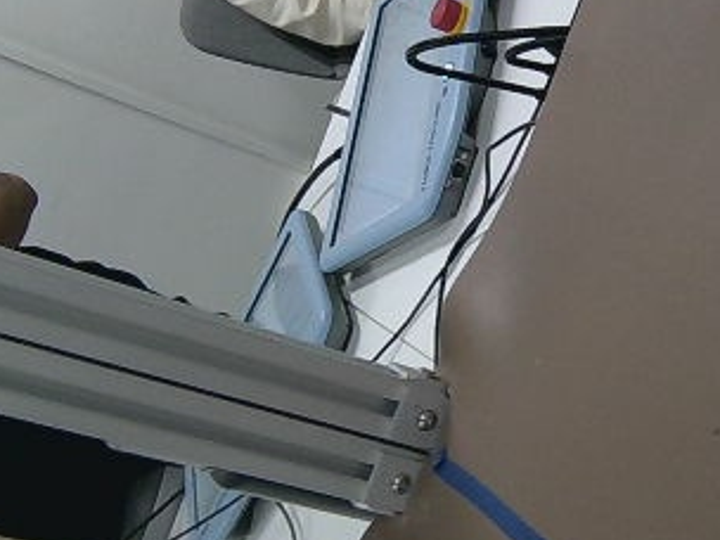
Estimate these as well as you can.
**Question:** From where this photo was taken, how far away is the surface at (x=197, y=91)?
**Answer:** 248.9 centimetres.

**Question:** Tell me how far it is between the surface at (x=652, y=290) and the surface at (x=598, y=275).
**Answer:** 4.1 centimetres.

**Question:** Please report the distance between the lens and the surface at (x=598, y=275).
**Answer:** 45.9 centimetres.

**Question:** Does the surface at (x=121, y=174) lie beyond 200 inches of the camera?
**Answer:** No.

